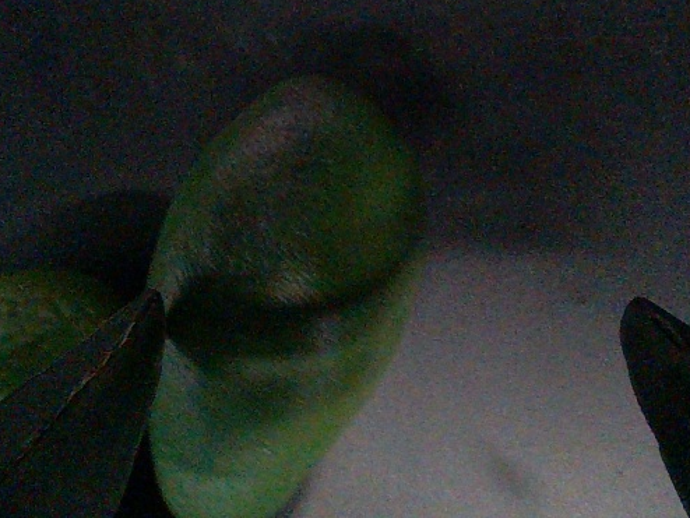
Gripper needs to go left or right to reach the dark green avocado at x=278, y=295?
left

